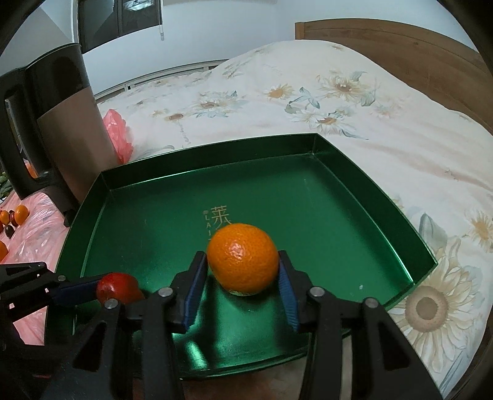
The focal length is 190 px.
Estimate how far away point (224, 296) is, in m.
0.119
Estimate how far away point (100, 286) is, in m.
0.090
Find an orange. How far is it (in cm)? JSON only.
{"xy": [242, 253], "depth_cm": 9.5}
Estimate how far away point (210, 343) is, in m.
0.095
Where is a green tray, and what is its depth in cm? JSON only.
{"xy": [142, 221], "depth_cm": 17.2}
